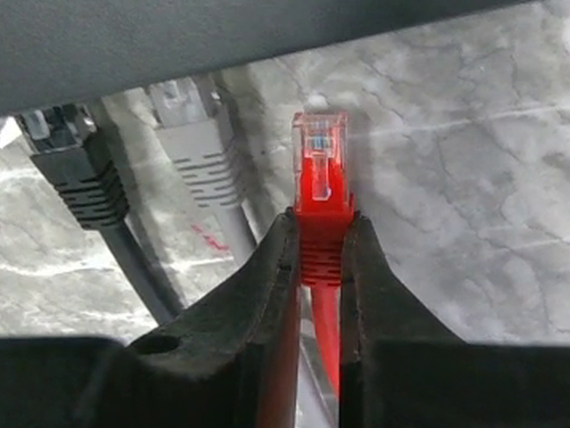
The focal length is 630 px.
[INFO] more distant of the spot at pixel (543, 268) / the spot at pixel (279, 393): The spot at pixel (543, 268)
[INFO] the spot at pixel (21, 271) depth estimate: 6.9 inches
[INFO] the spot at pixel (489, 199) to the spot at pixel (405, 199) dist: 0.8 inches
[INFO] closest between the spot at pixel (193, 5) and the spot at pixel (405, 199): The spot at pixel (193, 5)
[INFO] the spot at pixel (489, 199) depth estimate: 5.6 inches
